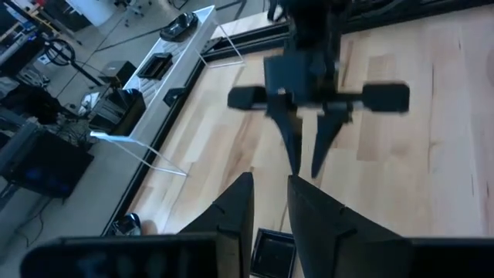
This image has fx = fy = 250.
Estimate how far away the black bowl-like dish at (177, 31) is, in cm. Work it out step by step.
Real size: about 8.2 cm
Opposite edges: (165, 40), (196, 16)
Size in pixels = sqrt((196 - 165)^2 + (40 - 16)^2) = 39 px
Depth = focal length * real size / size in pixels = 250 * 8.2 / 39 = 52.6 cm
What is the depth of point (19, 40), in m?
2.54
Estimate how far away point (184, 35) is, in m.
0.51
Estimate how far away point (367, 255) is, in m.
0.05
